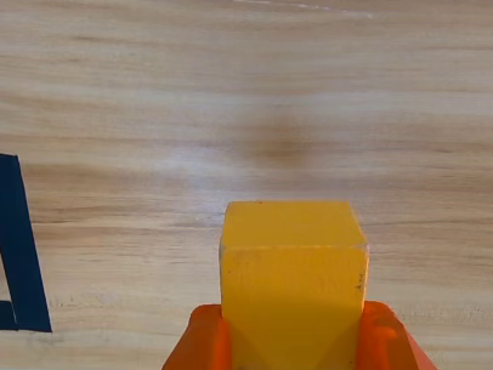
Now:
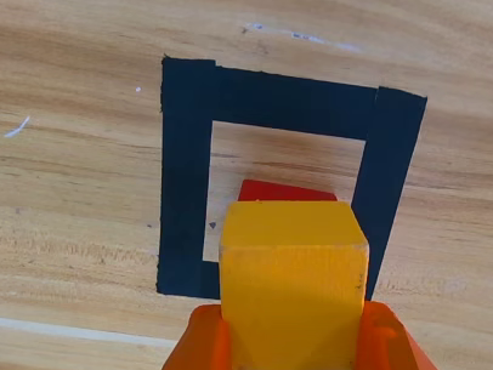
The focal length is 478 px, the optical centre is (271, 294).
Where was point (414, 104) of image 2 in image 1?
[10, 162]
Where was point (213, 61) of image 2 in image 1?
out of view
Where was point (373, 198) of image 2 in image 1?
[12, 236]
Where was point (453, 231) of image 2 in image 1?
[87, 254]
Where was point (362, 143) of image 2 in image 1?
out of view
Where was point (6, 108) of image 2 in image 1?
out of view
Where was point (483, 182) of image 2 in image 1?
[92, 213]
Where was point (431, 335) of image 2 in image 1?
[112, 340]
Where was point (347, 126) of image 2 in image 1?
out of view
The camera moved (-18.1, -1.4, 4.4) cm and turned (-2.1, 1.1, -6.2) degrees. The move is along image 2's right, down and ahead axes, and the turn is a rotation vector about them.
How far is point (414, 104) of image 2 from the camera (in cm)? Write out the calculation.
In image 1: (10, 162)
Lens distortion: small
Corrected for the turn = (10, 162) rotated by (2.1, -1.1, 6.2) degrees = (12, 113)
Disparity in x = 12 - 414 = -402 px
Pixels from centre = 12 - 271 = -259 px
Depth = (focal length × move right - pixels from centre × move ahead) / disparity = (478 × (-18.1) - (-259) × 4.4) / (-402) = (-8651.8 - (-1139.6)) / (-402) = -7512.2 / (-402) = 18.7 cm
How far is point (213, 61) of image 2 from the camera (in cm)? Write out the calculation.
In image 1: out of view, so can't triangulate
Estimated depth ≈ 17.9 cm
